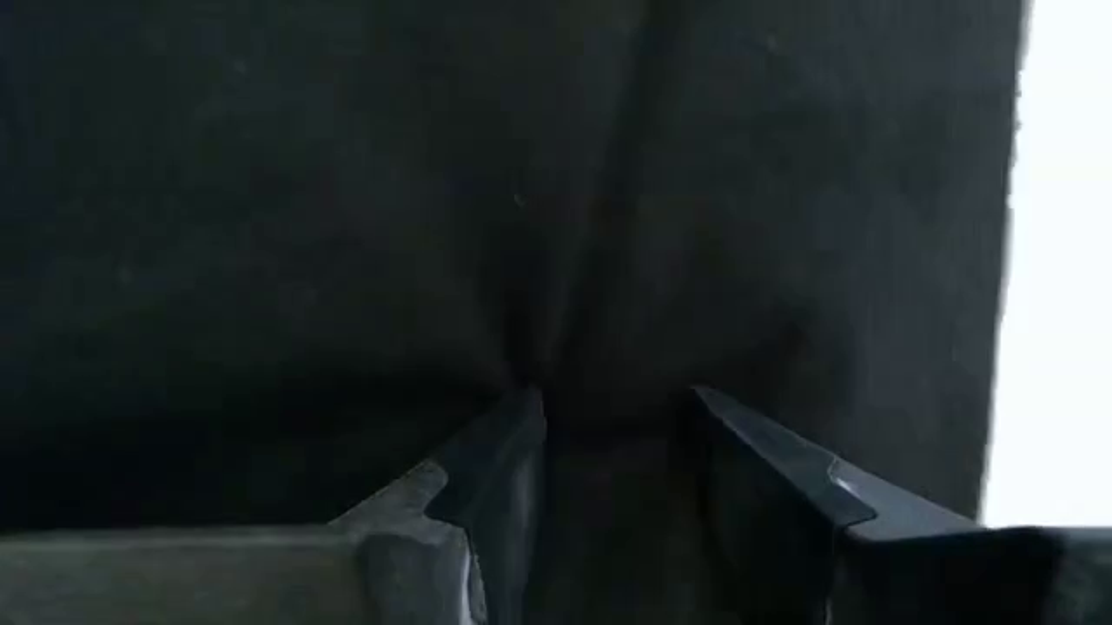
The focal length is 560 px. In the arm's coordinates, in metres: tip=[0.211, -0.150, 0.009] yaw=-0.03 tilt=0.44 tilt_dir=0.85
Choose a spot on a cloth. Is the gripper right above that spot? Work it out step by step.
Cloth: pixel (608, 426)
Where the gripper would land: (612, 416)
Error right in the image ≈ -0.001 m
Error up in the image ≈ -0.002 m
Image right, in the arm's axes = (cos(yaw), sin(yaw)) = (cos(-0.03), sin(-0.03)) = (1.000, -0.030)
Image up, in the arm's axes = (-sin(yaw), cos(yaw)) = (0.030, 1.000)
Move = error right · image right + error up · image up = -0.001 · (1.000, -0.030) + (-0.002) · (0.030, 1.000) = (-0.001, -0.002) m
Target = tip + move = (0.211, -0.150) + (-0.001, -0.002) = (0.210, -0.152) m
Length of the move = √((-0.001)² + (-0.002)²) = 0.002 m
Lined up (within 0.02 m)? 0.002 < 0.02, so yes
